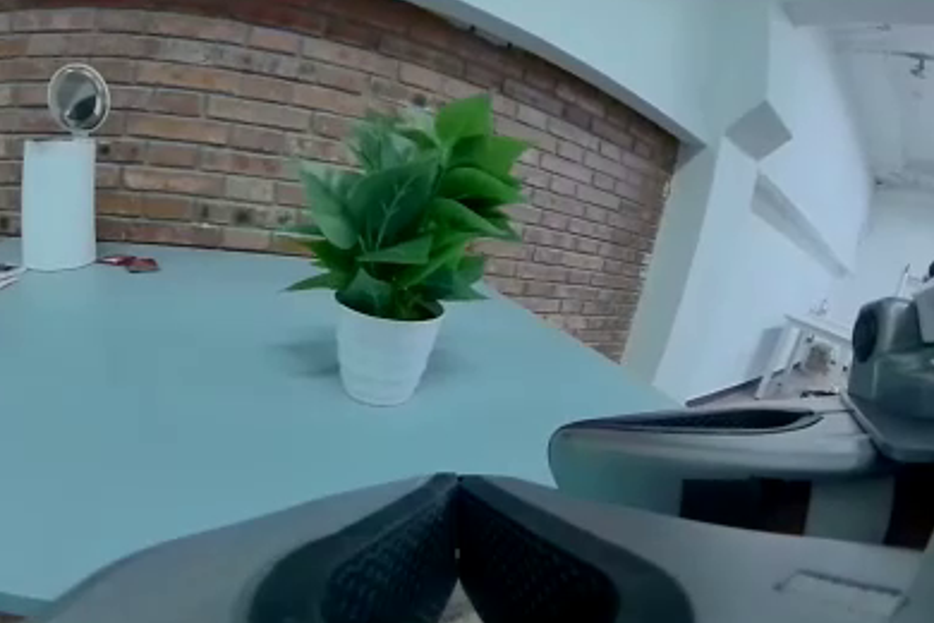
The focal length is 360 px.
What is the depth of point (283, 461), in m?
0.232
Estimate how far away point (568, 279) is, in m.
1.208
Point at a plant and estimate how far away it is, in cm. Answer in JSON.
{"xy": [389, 233], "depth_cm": 26.9}
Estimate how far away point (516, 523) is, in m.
0.075
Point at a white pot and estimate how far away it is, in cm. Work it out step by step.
Pixel: (384, 353)
Opposite edges: (339, 353), (427, 361)
Apparent size = √((427 - 339)² + (361 - 353)²) = 88 px
True size ≈ 7.9 cm
Depth = focal length × true size / apparent size = 360 × 7.9 / 88 = 32.3 cm
